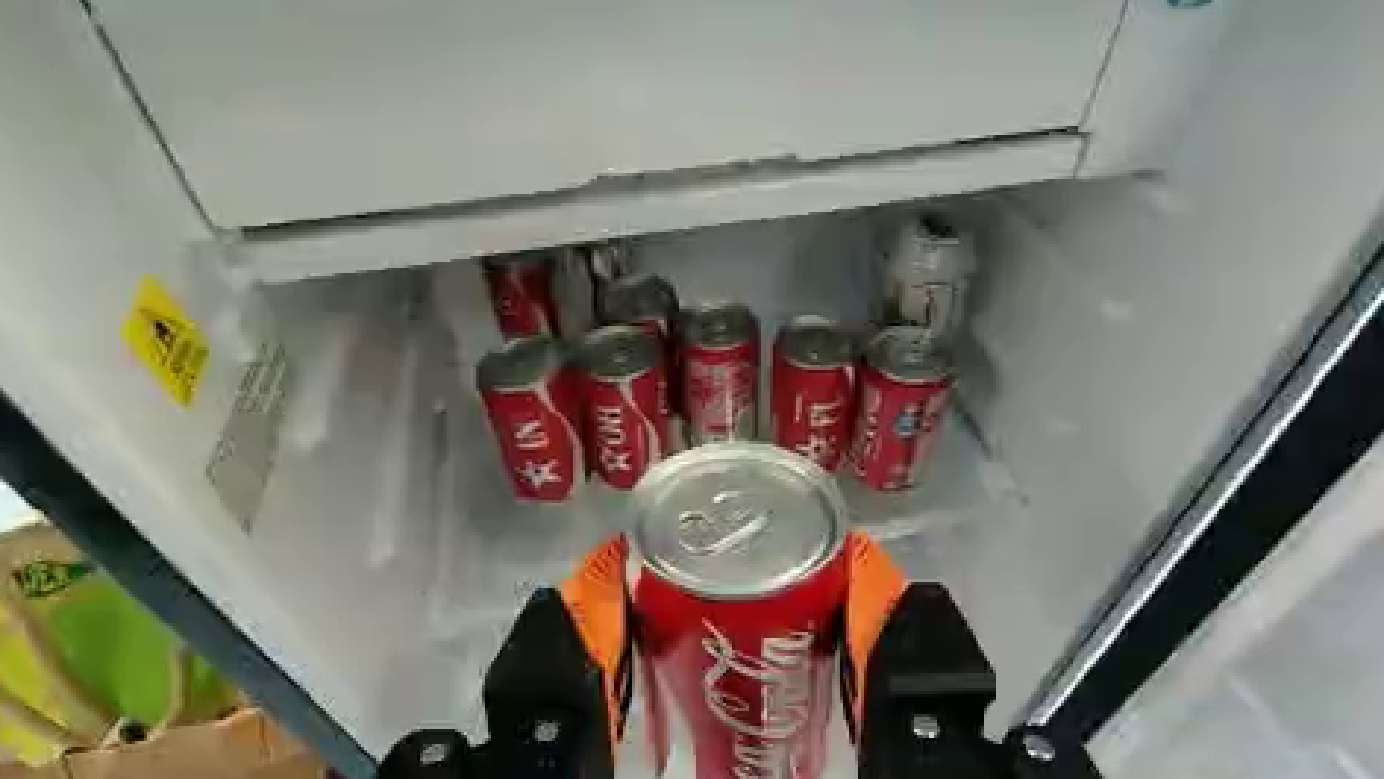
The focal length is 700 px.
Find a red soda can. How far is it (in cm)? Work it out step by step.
Position in the image: (909, 357)
Edges: (892, 488), (910, 327)
Apparent span = sqrt((910 - 892)^2 + (488 - 327)^2) = 162 px
True span: about 10.5 cm
Depth = focal length * true span / apparent span = 700 * 10.5 / 162 = 45.4 cm
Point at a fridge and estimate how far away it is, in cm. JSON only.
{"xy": [195, 39], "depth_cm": 18.3}
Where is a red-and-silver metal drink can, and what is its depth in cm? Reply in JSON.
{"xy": [739, 524], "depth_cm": 17.4}
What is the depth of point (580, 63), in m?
0.21
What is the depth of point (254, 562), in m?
0.24
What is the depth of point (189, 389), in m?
0.22
